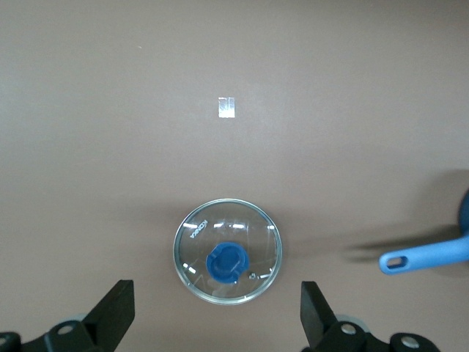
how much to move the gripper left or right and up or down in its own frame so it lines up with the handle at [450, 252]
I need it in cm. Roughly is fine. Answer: 28 right; 5 down
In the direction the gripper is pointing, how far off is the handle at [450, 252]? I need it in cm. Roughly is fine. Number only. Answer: 19
